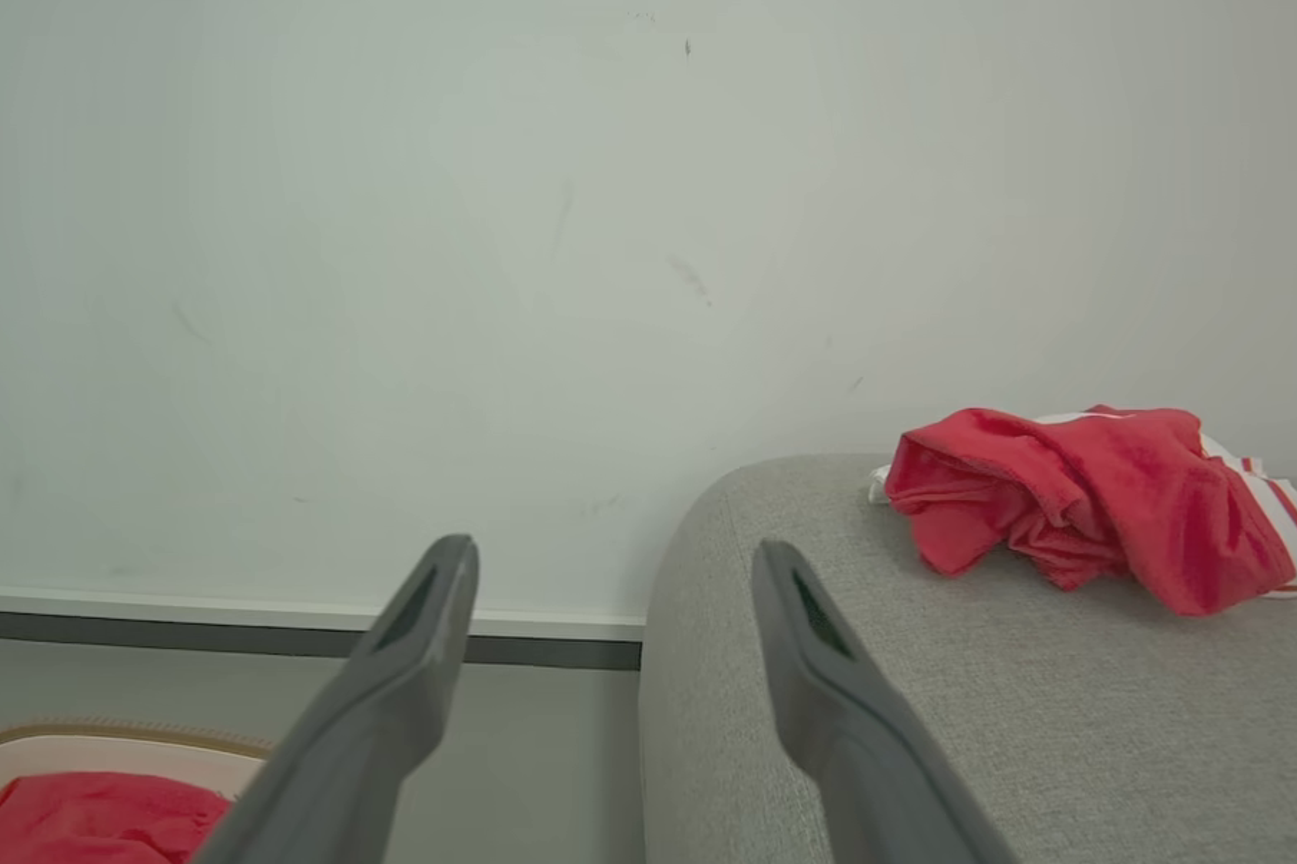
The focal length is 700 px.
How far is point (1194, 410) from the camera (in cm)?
63.0
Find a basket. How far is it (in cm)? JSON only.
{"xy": [214, 761], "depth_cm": 49.3}
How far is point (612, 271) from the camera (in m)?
0.573
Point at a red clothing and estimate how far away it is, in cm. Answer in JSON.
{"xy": [1105, 489], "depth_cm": 29.4}
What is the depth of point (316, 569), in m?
0.721
